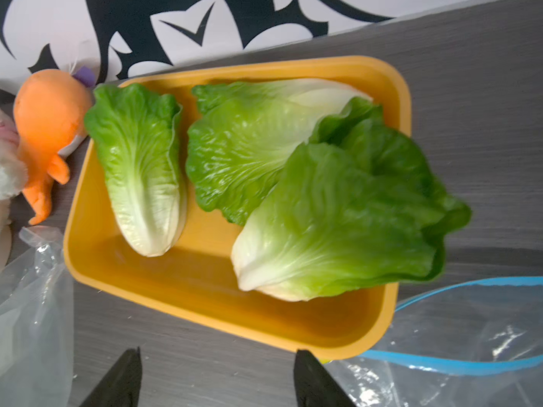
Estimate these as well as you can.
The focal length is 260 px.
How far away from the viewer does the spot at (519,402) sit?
about 0.225 metres

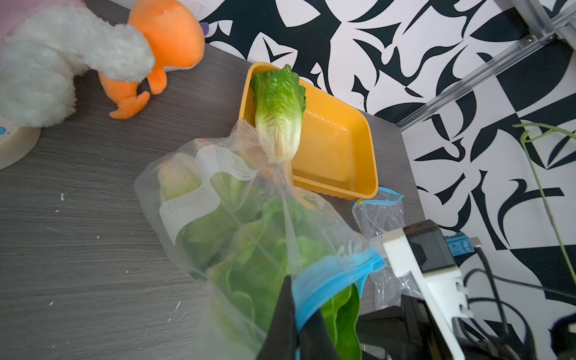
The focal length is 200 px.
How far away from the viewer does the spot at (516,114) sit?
about 0.549 metres

